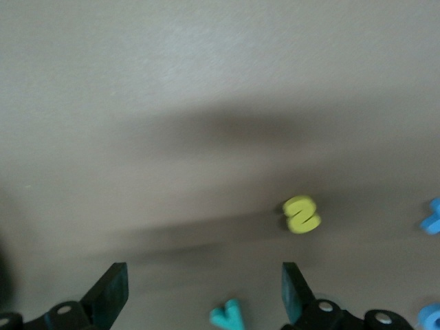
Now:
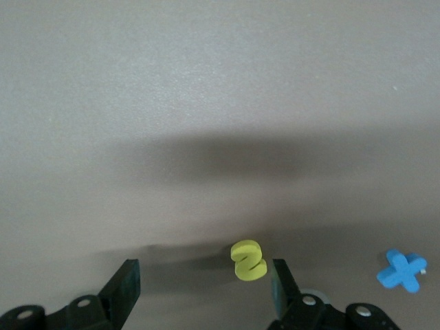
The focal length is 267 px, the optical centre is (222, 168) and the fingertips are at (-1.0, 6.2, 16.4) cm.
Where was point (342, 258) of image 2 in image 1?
[389, 208]
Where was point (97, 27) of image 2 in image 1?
out of view
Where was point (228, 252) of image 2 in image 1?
[281, 209]
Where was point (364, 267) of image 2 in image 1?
[409, 215]
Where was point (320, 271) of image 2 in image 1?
[369, 222]
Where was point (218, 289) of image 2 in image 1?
[272, 243]
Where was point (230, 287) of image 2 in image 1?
[283, 242]
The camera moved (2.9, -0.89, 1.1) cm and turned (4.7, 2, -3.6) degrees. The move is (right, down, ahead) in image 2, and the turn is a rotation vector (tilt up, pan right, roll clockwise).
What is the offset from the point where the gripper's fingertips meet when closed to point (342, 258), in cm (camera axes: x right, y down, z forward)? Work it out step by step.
Same point in image 1: (389, 208)
Lens distortion: small
With the camera's turn undone = (389, 208) rotated by (-4.7, -2, 3.6) degrees = (376, 240)
Parallax in x = 376 - 342 = 34 px
Pixels from centre = 376 - 222 = 154 px
Depth = (focal length * move right - pixels from centre * move ahead) / parallax = (267 * 2.9 - 154 * 1.1) / 34 = (774.3 - 169.4) / 34 = 604.9 / 34 = 17.8 cm
Right of the camera = (x - centre x) * depth / focal length = (342 - 222) * 17.8 / 267 = 8.0 cm
Down from the camera = (y - centre y) * depth / focal length = (258 - 168) * 17.8 / 267 = 6.0 cm
Offset = (right, down, depth) - fingertips = (8.0, 6.0, 17.8) - (-1.0, 6.2, 16.4) = (9.0, -0.2, 1.4) cm
Would the fingertips close on that exact spot? no
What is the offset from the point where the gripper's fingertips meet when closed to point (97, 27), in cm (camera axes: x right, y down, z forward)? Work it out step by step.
Same point in image 1: out of view, so can't triangulate
Estimated depth ≈ 15.1 cm
Right of the camera = (x - centre x) * depth / focal length = (97 - 222) * 15.1 / 267 = -7.1 cm
Down from the camera = (y - centre y) * depth / focal length = (27 - 168) * 15.1 / 267 = -8.0 cm
Offset = (right, down, depth) - fingertips = (-7.1, -8.0, 15.1) - (-1.0, 6.2, 16.4) = (-6.1, -14.2, -1.3) cm
Would the fingertips close on that exact spot? no
